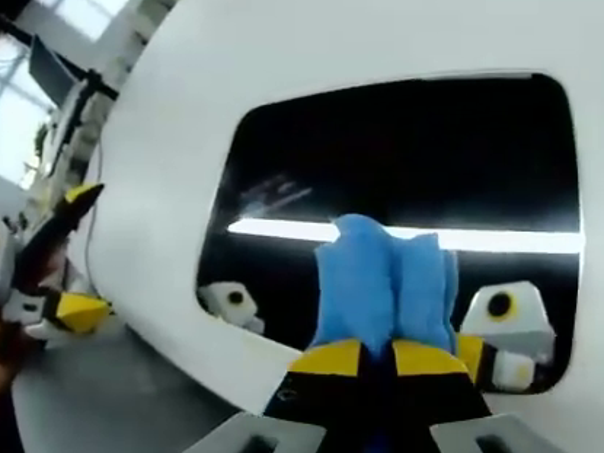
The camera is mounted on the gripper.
How far into the scene is the spot at pixel (521,10), counting from the camera in centimetres? Answer: 12.7 cm
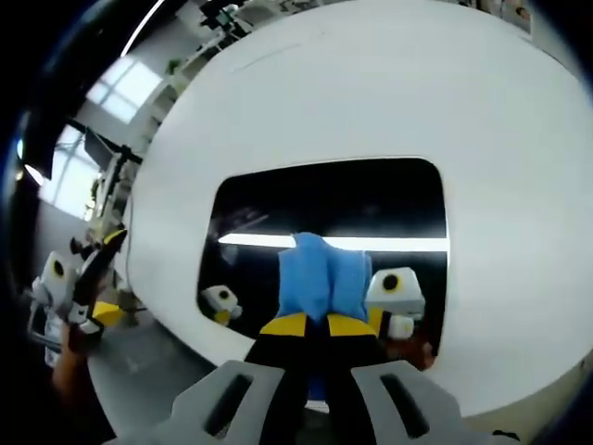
How far into the scene is the spot at pixel (434,98), counting from the camera in centimetres? Answer: 14.3 cm
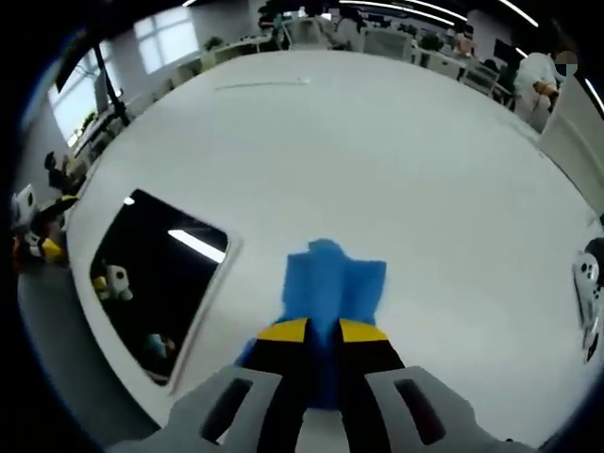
How far into the scene is the spot at pixel (379,171), counting from the camera in centimetres? Answer: 20.4 cm
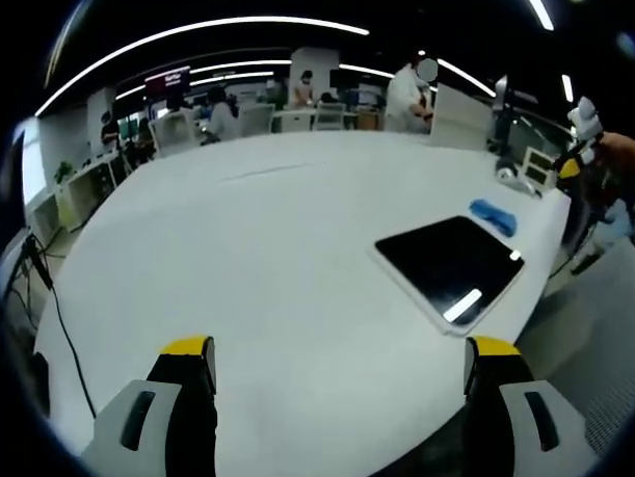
How far into the scene is the spot at pixel (185,315), counting from the camera in centimetres? Answer: 19.9 cm
